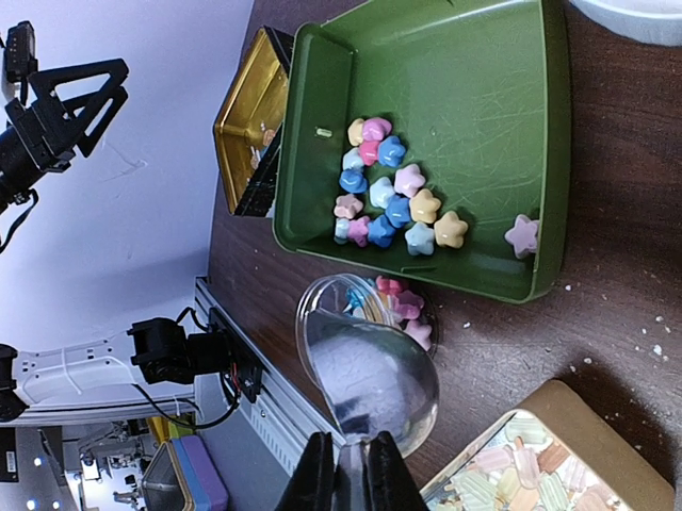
**How far is the surface at (321, 268) to the surface at (290, 44)?**
25.1 cm.

**Looking at this photo, what's the depth of the surface at (69, 479)?**
259.6 cm.

**Checking: how far is the surface at (648, 369) from my camera right now?**
13.1 cm.

**What's the z-distance of the surface at (419, 375) from the camera?**
11.6 cm.

**At what distance from the camera does the surface at (290, 44) appear?**
35.5 cm.

**What's the depth of the surface at (148, 310) in this frame?**
62.7 cm.

**Which one is closer to the lens, the surface at (539, 376) or the surface at (321, 268), in this image?**
The surface at (539, 376).

